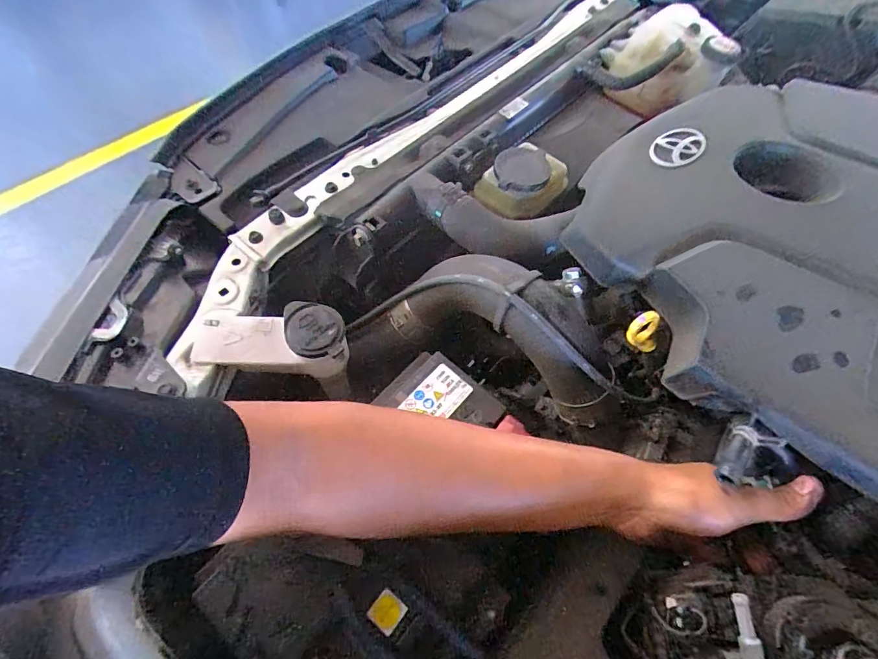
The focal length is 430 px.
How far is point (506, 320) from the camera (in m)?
0.404
